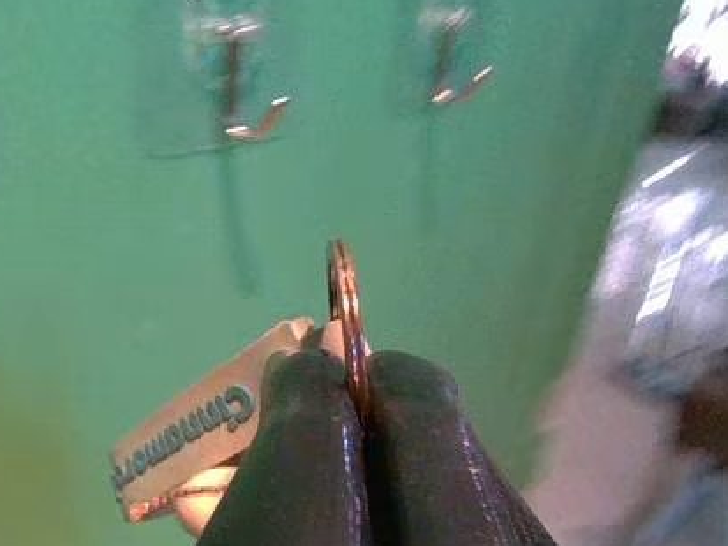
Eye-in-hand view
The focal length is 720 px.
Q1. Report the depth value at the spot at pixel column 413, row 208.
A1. 291 millimeters.

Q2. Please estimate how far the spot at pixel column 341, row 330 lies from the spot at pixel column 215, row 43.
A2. 113 millimeters.

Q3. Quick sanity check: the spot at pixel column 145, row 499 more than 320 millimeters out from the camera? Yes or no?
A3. No.

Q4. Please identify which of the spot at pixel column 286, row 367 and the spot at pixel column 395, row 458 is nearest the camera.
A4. The spot at pixel column 395, row 458.

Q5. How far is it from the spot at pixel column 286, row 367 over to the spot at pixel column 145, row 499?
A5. 60 millimeters.

